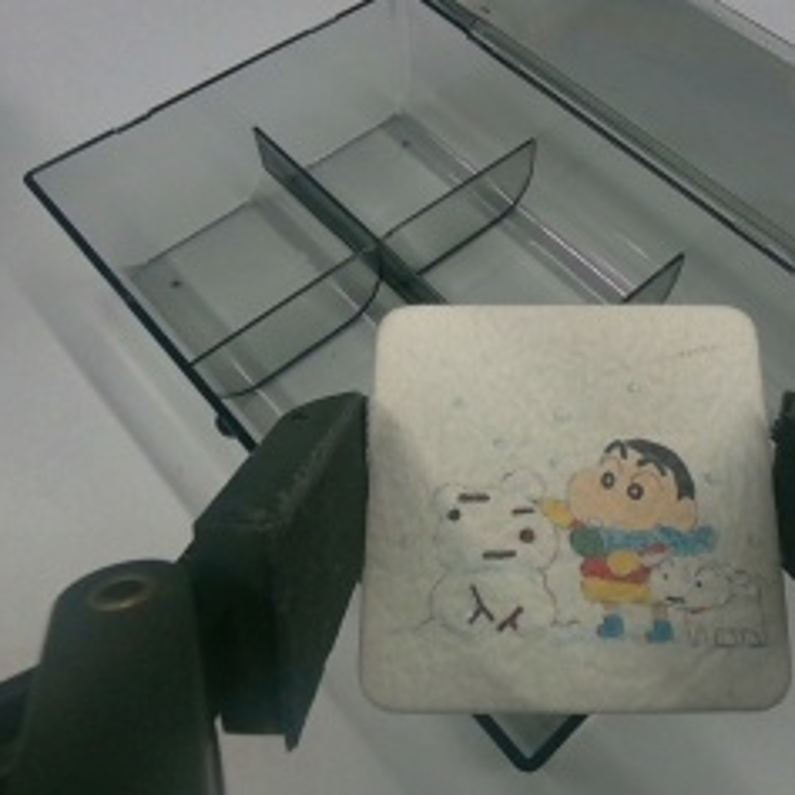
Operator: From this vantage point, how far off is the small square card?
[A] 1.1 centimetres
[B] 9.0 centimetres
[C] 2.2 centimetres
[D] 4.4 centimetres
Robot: B
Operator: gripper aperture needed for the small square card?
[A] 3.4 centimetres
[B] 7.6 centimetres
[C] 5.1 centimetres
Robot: C
